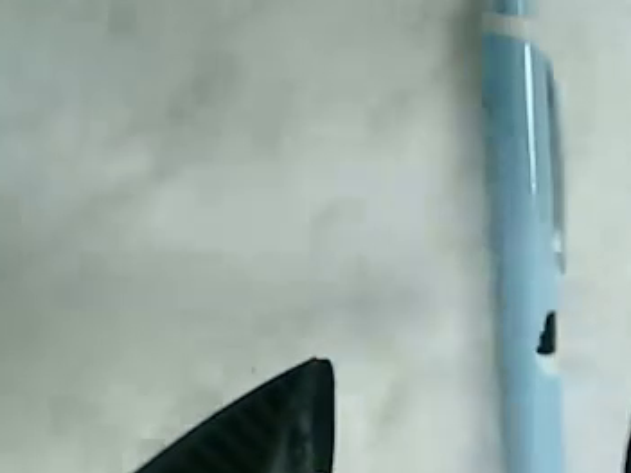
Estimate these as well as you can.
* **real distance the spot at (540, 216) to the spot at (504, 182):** 0.01 metres
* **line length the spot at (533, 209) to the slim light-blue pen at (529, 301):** 0.02 metres
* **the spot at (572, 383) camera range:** 0.16 metres
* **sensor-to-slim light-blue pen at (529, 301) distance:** 0.15 metres
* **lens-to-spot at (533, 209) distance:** 0.15 metres
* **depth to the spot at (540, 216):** 0.15 metres
